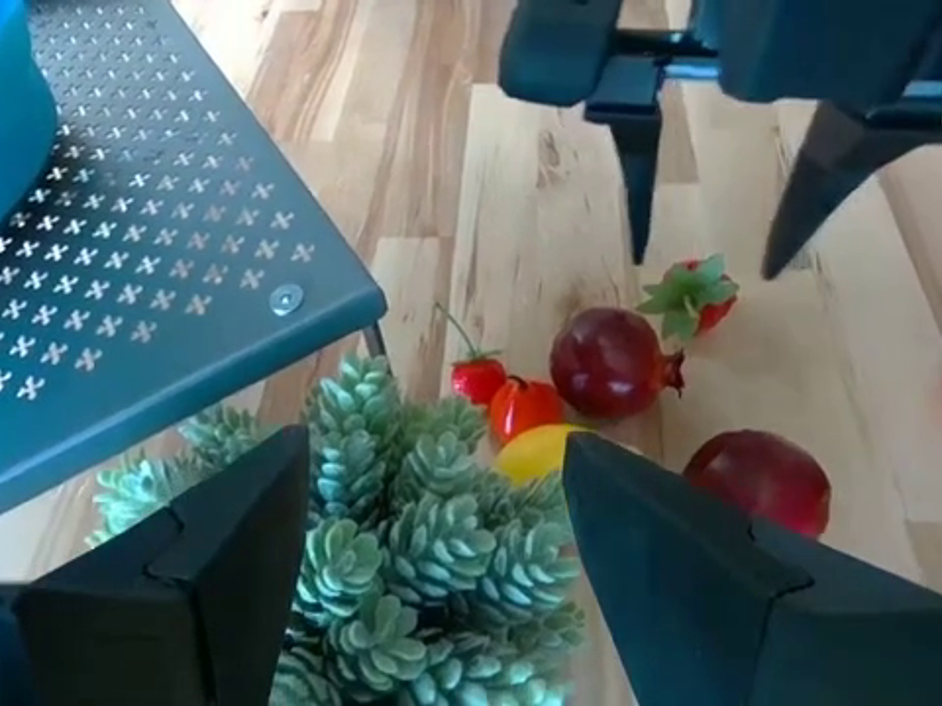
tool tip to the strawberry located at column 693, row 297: 24 centimetres
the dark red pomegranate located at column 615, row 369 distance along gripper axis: 15 centimetres
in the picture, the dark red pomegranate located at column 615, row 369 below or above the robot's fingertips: above
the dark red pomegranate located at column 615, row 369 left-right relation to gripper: right
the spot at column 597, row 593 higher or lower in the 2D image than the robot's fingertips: lower
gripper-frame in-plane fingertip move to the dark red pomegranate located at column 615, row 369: right 9 centimetres / down 4 centimetres
